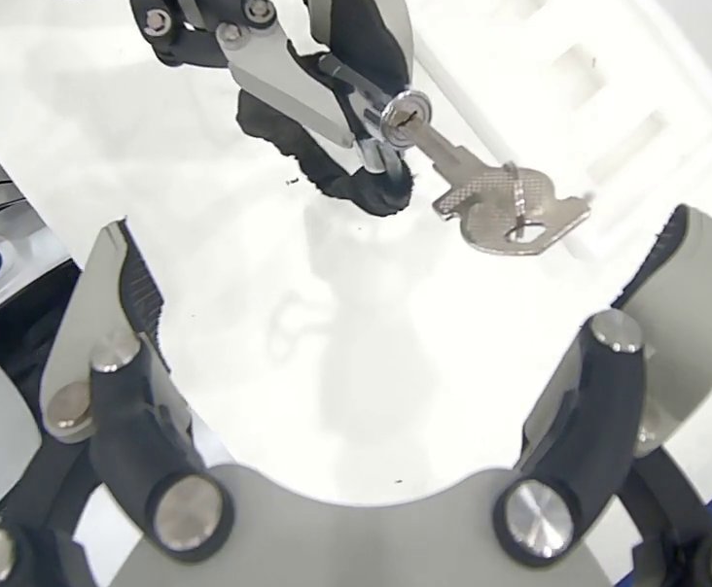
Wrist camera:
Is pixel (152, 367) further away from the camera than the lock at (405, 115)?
No.

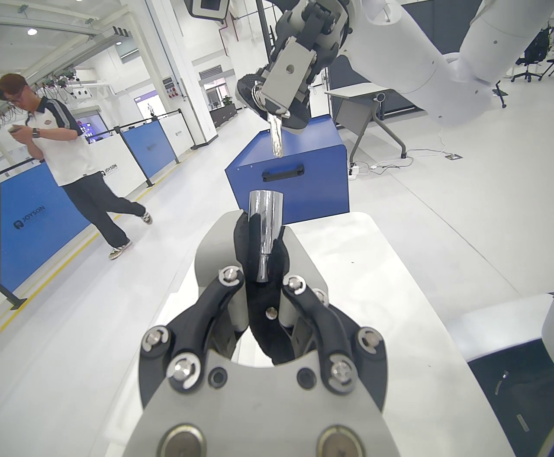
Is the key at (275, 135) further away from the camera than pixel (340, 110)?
No.

